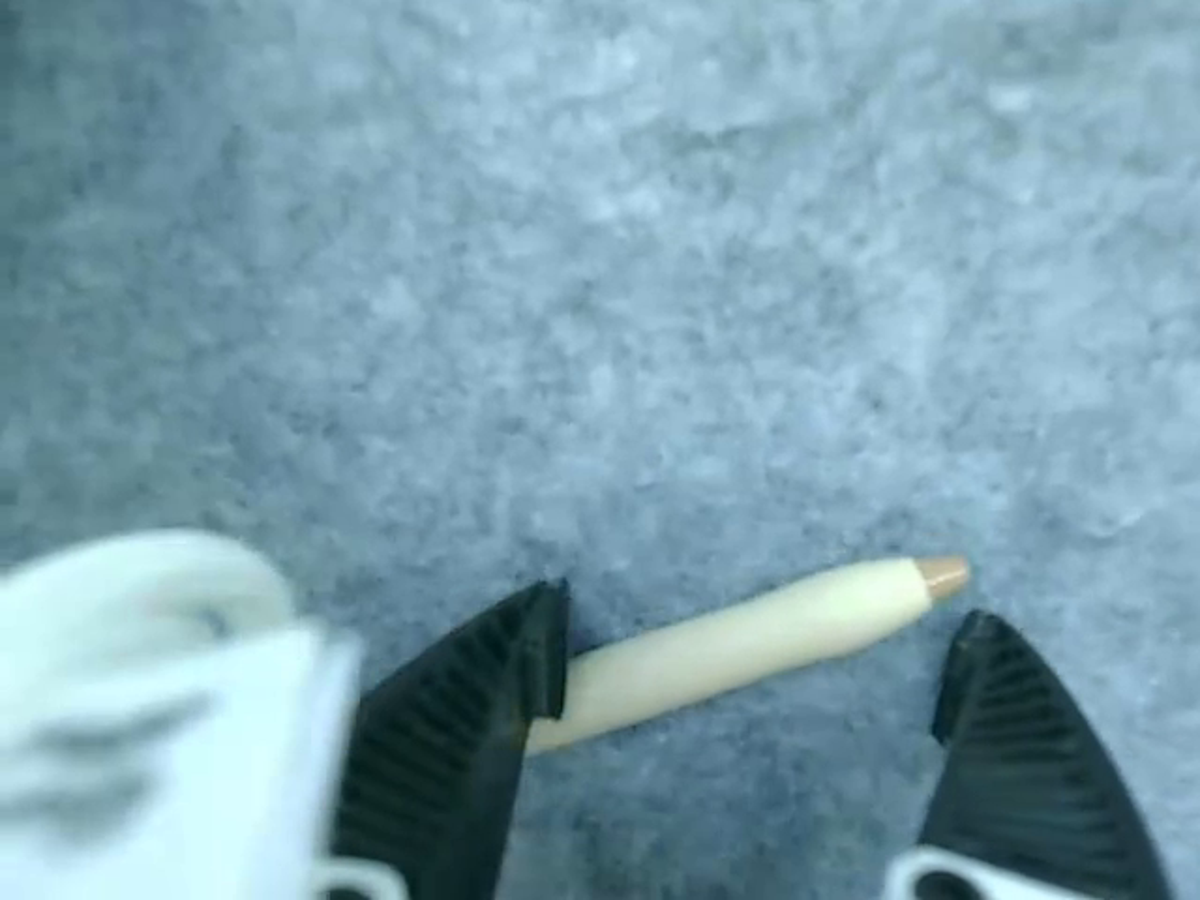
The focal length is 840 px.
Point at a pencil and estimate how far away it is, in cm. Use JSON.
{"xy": [750, 640], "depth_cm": 11.1}
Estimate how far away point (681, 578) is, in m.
0.113
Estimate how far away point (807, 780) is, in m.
0.122
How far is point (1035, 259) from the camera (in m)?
0.097
